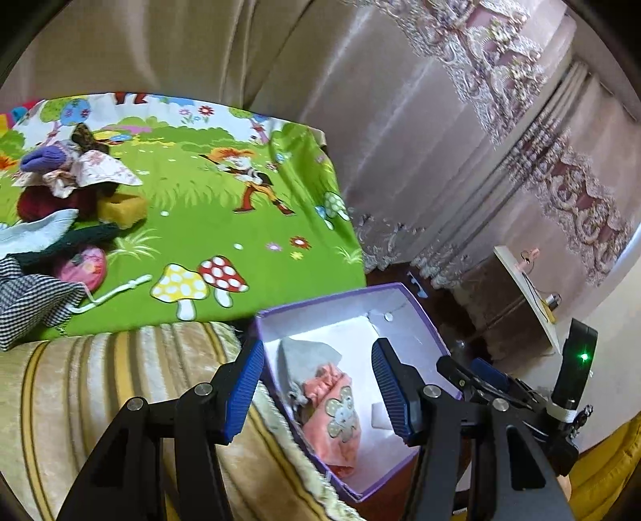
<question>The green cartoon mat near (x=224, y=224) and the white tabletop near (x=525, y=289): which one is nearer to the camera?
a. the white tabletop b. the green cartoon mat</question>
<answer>b.</answer>
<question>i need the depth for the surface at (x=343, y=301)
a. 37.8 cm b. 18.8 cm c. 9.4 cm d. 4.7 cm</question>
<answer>a.</answer>
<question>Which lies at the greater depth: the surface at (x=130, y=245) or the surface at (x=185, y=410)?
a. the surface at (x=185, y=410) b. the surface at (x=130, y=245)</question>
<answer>b.</answer>
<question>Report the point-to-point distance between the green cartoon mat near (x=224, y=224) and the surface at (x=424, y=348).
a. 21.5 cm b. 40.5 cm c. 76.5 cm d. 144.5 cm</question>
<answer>b.</answer>
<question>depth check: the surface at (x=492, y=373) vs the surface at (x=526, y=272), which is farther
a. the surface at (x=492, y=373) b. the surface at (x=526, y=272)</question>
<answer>b.</answer>
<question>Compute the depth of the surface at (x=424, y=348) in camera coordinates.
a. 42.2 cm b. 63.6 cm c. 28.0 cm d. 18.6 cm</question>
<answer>a.</answer>
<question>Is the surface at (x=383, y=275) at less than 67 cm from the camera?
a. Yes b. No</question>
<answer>b.</answer>
